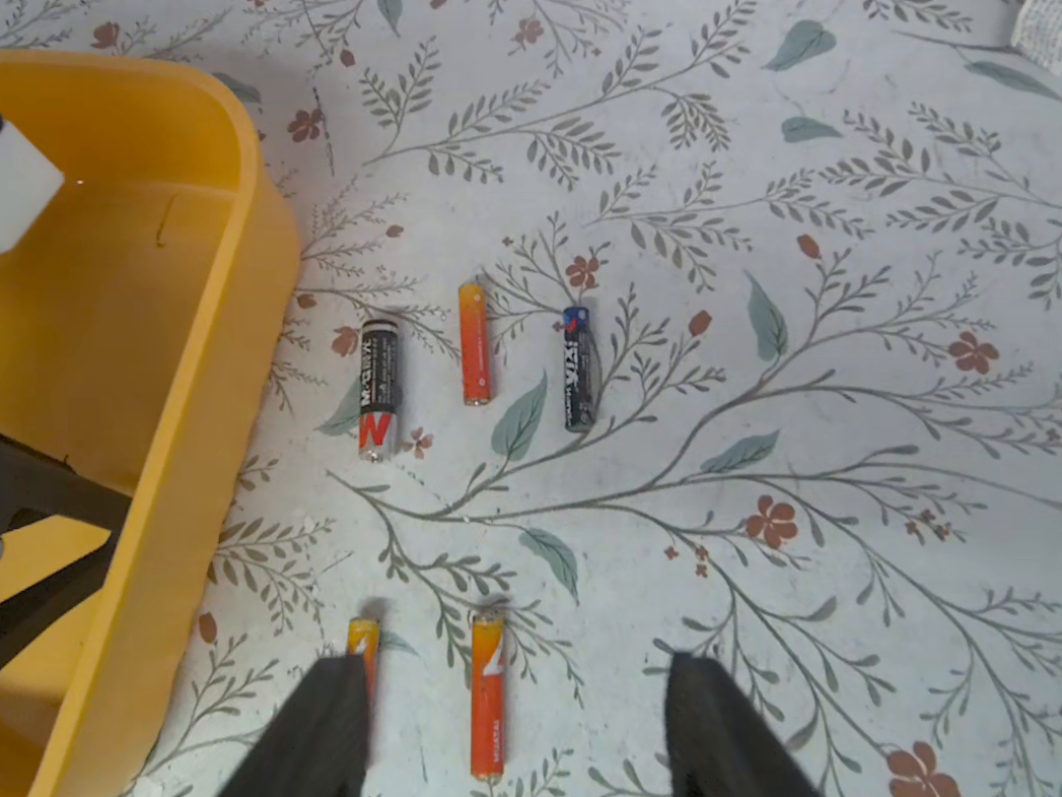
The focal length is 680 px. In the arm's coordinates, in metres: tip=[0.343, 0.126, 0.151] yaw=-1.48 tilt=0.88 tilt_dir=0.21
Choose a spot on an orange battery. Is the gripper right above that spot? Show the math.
Orange battery: at (485, 626)
Where the gripper would land: (579, 660)
Gap right in the image ≈ -0.029 m
Gap up in the image ≈ 0.010 m
Image right, in the arm's axes = (cos(yaw), sin(yaw)) = (cos(-1.48), sin(-1.48)) = (0.091, -0.996)
Image up, in the arm's axes = (-sin(yaw), cos(yaw)) = (0.996, 0.091)
Move = gap right × image right + gap up × image up = -0.029 × (0.091, -0.996) + 0.010 × (0.996, 0.091) = (0.007, 0.030) m
Goal = tip + move = (0.343, 0.126) + (0.007, 0.030) = (0.350, 0.156) m
Distance to move = √(0.007² + 0.030²) = 0.031 m
Lined up (within 0.02 m)? 0.031 ≥ 0.02, so no
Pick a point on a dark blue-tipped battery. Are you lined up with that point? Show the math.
Dark blue-tipped battery: at (579, 382)
Where the gripper would land: (579, 660)
Gap right in the image ≈ 0.003 m
Gap up in the image ≈ 0.084 m
Image right, in the arm's axes = (cos(yaw), sin(yaw)) = (cos(-1.48), sin(-1.48)) = (0.091, -0.996)
Image up, in the arm's axes = (-sin(yaw), cos(yaw)) = (0.996, 0.091)
Move = gap right × image right + gap up × image up = 0.003 × (0.091, -0.996) + 0.084 × (0.996, 0.091) = (0.084, 0.005) m
Goal = tip + move = (0.343, 0.126) + (0.084, 0.005) = (0.427, 0.131) m
Distance to move = √(0.084² + 0.005²) = 0.084 m
Lined up (within 0.02 m)? 0.084 ≥ 0.02, so no
